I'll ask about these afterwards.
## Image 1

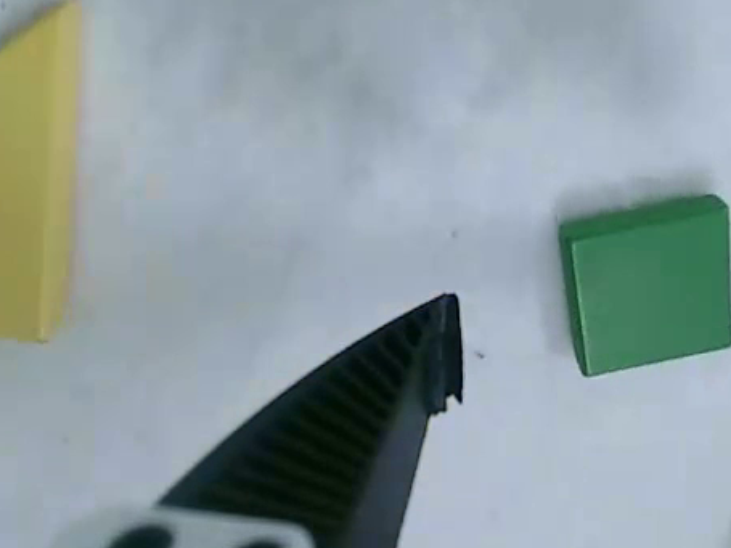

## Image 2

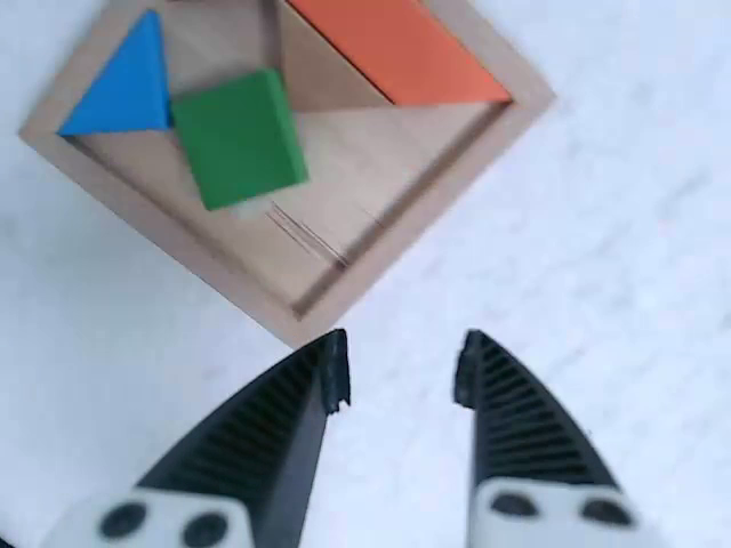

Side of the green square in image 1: right.
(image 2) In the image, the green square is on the left.
